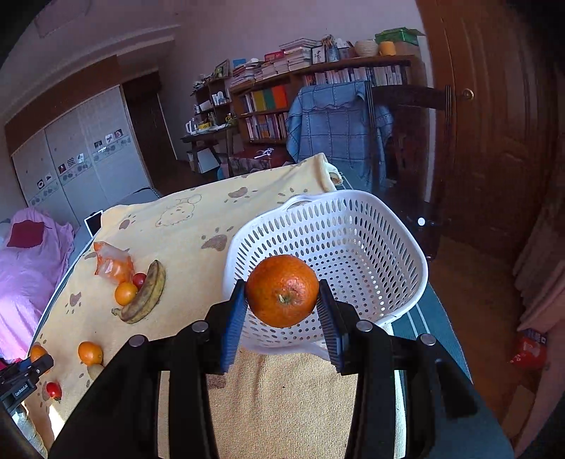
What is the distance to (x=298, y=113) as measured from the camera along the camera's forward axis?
1141 millimetres

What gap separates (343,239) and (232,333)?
0.690ft

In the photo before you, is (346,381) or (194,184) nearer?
(346,381)

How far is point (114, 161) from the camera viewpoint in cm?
266.6

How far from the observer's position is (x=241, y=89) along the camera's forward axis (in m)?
1.597

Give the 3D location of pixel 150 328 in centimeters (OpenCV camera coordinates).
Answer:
(-17.2, 12.8, 23.1)

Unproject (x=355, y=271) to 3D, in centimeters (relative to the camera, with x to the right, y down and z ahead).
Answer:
(8.6, 4.6, 23.7)

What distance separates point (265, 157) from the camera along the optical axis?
144.1 centimetres

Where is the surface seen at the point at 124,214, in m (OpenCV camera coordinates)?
(-0.461, -0.051, 0.522)

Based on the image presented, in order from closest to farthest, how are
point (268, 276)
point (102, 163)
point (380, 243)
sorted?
point (268, 276) < point (380, 243) < point (102, 163)

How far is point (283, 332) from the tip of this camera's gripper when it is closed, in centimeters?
8.2

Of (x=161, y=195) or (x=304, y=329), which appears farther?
(x=161, y=195)

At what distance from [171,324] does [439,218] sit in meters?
0.939

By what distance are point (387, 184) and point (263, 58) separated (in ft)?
4.949

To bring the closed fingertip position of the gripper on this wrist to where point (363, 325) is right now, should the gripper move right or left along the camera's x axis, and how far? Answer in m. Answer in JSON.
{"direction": "right", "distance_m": 0.031}

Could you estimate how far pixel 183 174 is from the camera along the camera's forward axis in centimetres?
365.2

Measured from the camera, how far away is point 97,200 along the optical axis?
8.731ft

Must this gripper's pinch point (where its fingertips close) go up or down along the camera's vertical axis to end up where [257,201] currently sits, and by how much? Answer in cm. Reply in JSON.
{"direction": "up", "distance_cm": 9.6}

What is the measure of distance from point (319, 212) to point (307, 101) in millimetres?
1075

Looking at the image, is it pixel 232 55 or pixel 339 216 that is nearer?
pixel 339 216

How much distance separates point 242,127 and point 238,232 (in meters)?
1.987

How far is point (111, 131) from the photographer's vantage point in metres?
2.439

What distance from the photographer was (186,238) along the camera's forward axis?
372 mm

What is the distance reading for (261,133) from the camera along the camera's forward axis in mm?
1834

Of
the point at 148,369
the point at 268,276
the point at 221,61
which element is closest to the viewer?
the point at 148,369

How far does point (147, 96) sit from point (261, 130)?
443.1cm

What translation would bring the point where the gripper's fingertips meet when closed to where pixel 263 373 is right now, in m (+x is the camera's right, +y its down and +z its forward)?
(-0.017, 0.096, 0.044)
